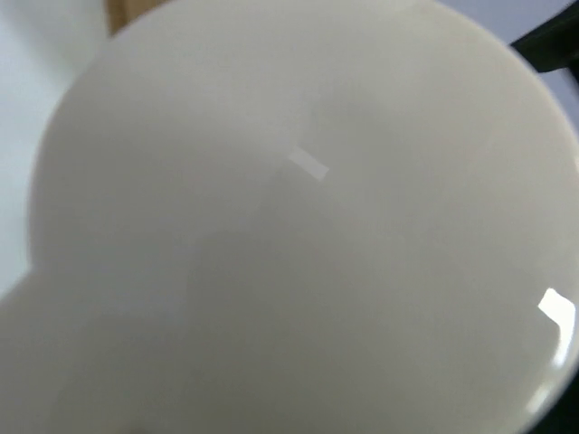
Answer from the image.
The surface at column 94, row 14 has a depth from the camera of 33 centimetres.
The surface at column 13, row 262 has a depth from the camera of 23 centimetres.
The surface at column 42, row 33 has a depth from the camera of 29 centimetres.
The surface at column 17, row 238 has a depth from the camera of 24 centimetres.
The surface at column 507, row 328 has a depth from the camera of 4 centimetres.
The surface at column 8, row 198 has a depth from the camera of 24 centimetres.
